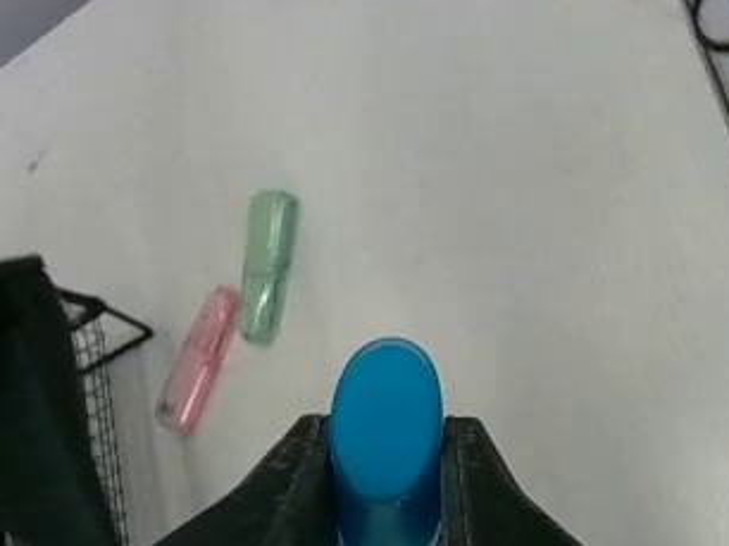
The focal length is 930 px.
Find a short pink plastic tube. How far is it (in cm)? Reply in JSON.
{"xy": [201, 358], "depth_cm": 51.8}
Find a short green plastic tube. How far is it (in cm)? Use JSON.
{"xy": [270, 261], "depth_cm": 50.8}
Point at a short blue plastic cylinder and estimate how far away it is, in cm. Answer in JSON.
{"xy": [384, 468], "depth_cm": 12.3}
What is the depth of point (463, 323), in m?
0.45
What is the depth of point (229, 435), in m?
0.51
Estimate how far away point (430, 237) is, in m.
0.47
